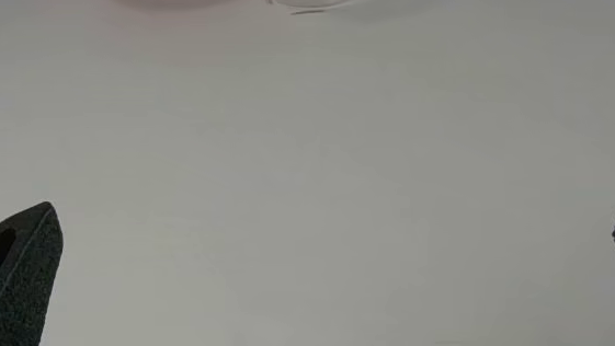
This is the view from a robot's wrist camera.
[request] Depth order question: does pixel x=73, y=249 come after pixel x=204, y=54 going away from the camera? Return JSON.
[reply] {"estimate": false}
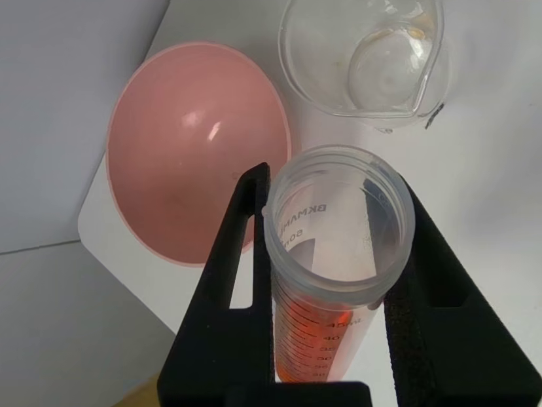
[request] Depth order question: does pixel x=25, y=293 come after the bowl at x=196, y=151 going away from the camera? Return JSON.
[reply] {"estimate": true}
